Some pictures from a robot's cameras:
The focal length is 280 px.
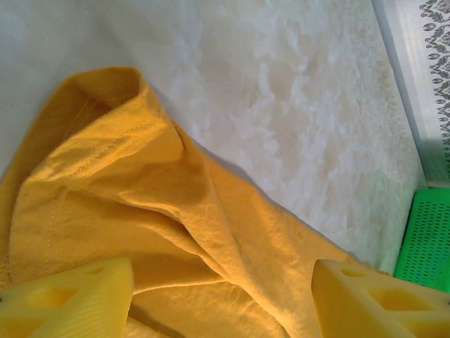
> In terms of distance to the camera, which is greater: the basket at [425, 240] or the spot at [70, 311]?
the basket at [425, 240]
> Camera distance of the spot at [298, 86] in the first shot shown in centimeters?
27.1cm
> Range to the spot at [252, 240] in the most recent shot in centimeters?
23.1cm
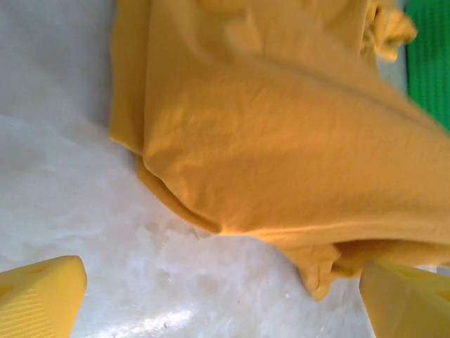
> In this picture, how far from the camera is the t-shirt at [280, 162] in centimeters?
17.2cm
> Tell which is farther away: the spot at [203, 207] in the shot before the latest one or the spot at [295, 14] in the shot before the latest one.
the spot at [295, 14] in the shot before the latest one
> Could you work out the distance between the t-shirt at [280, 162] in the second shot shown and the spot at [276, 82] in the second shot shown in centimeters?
4.8cm
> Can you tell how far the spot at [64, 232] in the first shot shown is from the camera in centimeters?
14.0cm
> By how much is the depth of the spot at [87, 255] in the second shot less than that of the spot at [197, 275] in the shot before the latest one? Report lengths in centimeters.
2.7cm
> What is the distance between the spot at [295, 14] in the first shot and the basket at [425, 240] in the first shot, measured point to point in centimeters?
57.6cm
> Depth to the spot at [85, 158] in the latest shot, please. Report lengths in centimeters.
16.8cm
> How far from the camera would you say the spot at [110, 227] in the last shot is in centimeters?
17.6cm
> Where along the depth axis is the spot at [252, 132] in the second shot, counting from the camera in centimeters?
16.1cm
